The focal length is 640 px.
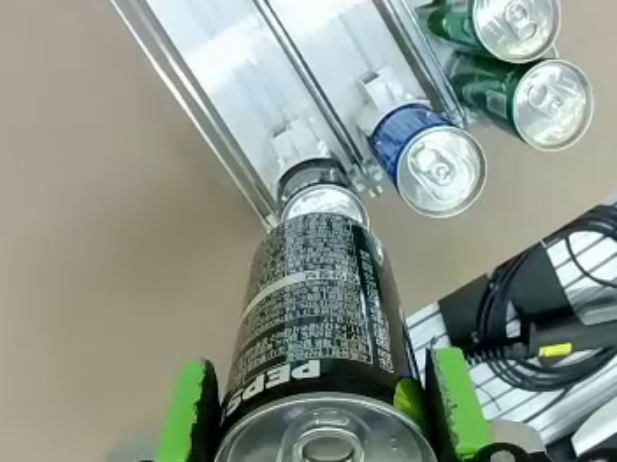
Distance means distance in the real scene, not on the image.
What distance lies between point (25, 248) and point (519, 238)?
16.20 inches

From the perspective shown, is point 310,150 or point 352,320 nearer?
point 352,320

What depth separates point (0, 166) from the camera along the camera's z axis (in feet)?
1.521

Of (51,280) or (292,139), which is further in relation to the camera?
(51,280)

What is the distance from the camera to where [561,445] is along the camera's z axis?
2.520ft

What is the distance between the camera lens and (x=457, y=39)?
1.202 ft

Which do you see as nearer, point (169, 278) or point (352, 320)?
point (352, 320)

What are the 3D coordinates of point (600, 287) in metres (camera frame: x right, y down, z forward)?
(0.348, 0.068, 0.704)

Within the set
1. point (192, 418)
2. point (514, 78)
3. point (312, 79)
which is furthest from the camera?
point (312, 79)

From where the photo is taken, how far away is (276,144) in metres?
0.466

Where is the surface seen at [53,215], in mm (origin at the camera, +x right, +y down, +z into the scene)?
(-203, -12, 481)

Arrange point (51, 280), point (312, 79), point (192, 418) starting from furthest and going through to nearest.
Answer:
1. point (51, 280)
2. point (312, 79)
3. point (192, 418)

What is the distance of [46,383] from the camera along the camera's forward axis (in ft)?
1.751

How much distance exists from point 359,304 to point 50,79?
0.369m

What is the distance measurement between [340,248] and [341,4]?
290 mm

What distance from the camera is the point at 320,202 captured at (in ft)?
1.167

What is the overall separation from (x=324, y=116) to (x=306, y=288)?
302 mm

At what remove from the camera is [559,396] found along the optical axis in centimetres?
75.4

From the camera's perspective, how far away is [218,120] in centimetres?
46.3

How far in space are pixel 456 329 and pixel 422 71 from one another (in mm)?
346

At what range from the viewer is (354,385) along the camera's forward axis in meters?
0.134

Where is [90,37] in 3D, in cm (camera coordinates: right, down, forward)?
(-16.0, -14.3, 43.7)

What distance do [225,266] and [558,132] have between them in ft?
0.915
